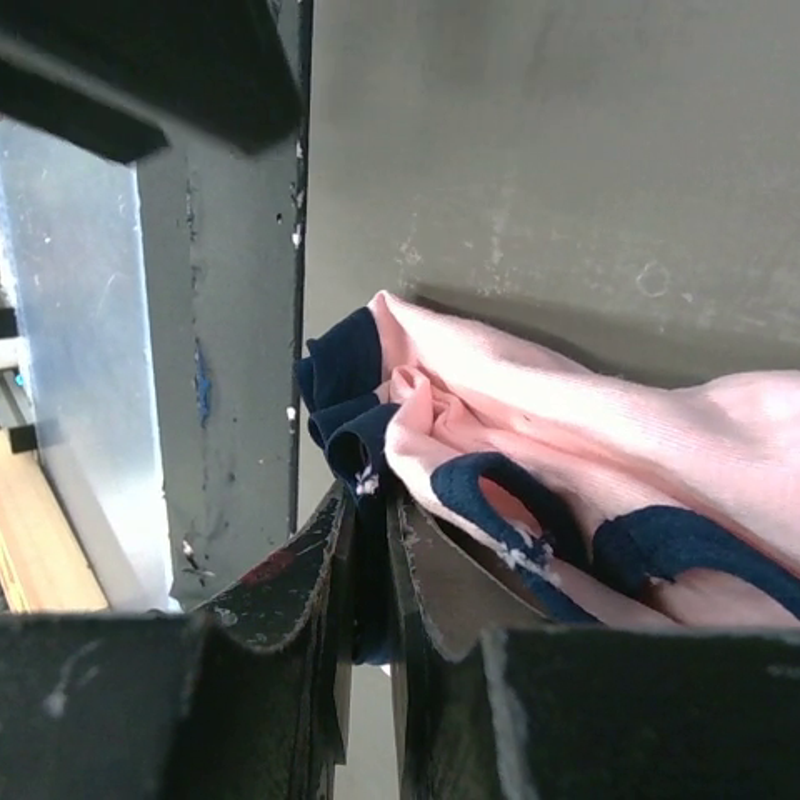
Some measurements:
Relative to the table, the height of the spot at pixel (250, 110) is 3.9 centimetres.
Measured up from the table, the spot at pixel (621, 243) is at 0.0 centimetres.
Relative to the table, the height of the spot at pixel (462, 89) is 0.0 centimetres.
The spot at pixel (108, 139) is 3.9 centimetres above the table.
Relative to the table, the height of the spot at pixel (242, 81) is 4.1 centimetres.
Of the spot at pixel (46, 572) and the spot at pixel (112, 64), the spot at pixel (46, 572) is lower.
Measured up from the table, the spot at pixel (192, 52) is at 4.8 centimetres.
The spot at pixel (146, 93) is 5.5 centimetres above the table.
